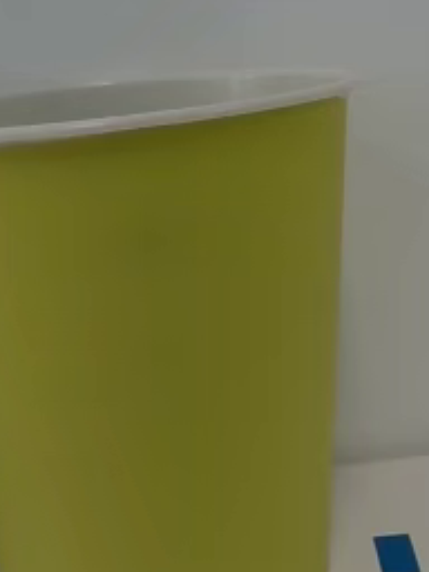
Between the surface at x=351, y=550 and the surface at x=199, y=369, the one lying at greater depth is the surface at x=351, y=550.
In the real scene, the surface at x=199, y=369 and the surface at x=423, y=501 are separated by 8.8 inches, point to point.
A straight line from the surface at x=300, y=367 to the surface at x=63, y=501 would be 4.1 inches long.
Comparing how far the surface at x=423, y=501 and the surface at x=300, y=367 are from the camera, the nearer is the surface at x=300, y=367.
